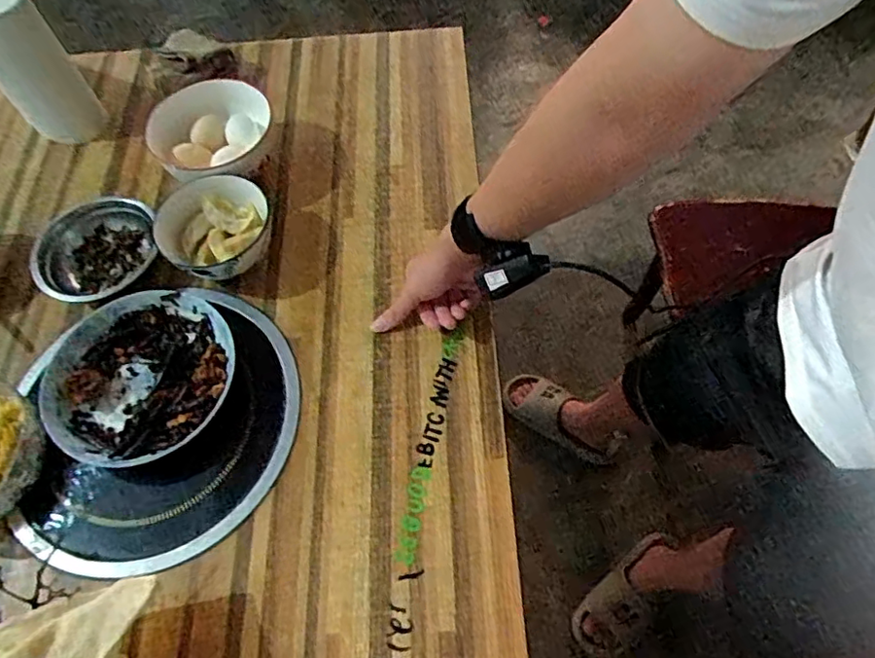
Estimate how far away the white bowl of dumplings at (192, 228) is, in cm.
69.5
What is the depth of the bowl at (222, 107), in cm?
74.6
